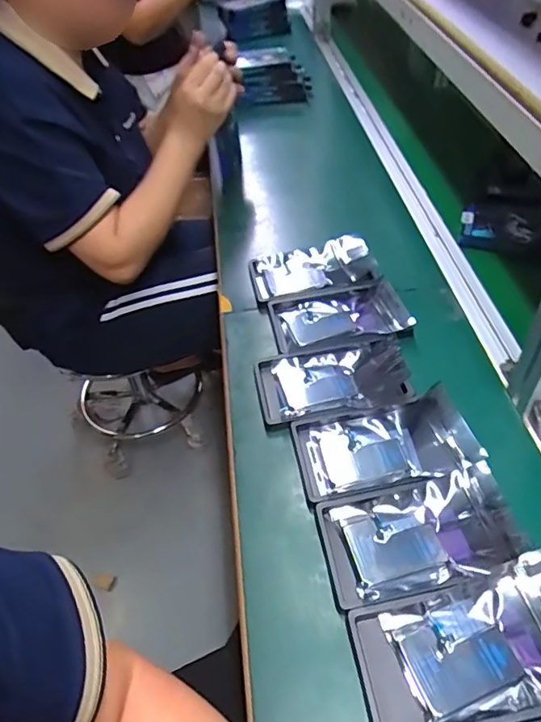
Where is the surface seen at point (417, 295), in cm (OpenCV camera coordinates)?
(19.0, -8.4, 65.8)

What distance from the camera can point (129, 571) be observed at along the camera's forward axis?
4.106 ft

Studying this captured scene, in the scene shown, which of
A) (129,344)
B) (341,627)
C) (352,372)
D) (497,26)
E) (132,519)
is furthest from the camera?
(132,519)

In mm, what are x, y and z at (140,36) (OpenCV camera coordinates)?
(-364, -912, 1467)

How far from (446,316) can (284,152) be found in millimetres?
599

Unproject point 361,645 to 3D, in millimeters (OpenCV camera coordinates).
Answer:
(69, 216, 390)

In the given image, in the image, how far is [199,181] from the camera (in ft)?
4.960

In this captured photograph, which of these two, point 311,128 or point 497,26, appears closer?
point 497,26

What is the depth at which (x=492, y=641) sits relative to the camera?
384 millimetres

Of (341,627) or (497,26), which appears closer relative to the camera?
(341,627)

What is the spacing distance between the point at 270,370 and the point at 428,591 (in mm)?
272

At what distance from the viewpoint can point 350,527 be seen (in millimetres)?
455

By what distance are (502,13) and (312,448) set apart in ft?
2.482

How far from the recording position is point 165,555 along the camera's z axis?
4.135 ft

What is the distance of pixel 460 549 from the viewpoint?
1.409 feet

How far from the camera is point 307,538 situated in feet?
1.472

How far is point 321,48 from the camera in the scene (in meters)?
1.242

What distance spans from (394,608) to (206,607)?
93.8cm

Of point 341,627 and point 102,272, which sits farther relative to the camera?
point 102,272

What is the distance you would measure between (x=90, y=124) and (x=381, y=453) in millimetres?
665

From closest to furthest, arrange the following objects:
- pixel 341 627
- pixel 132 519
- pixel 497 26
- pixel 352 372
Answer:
pixel 341 627
pixel 352 372
pixel 497 26
pixel 132 519

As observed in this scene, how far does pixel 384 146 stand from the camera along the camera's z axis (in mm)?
966

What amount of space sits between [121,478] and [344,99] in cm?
102.0
